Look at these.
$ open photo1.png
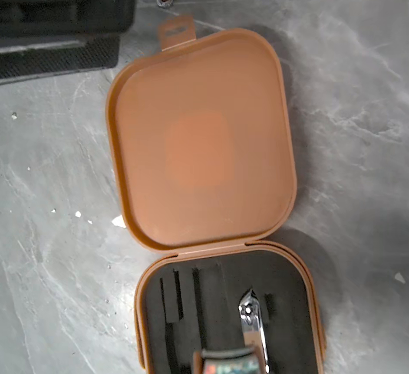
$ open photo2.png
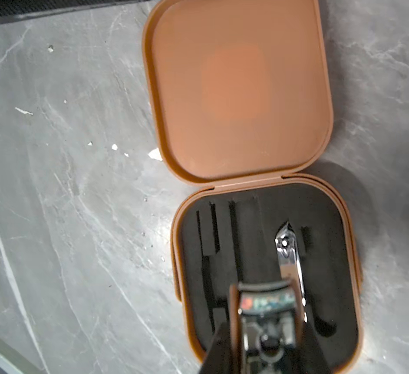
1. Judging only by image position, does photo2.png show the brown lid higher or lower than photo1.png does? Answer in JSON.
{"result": "higher"}
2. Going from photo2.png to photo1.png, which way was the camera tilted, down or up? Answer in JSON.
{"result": "up"}
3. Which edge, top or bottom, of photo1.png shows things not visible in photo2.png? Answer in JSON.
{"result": "top"}
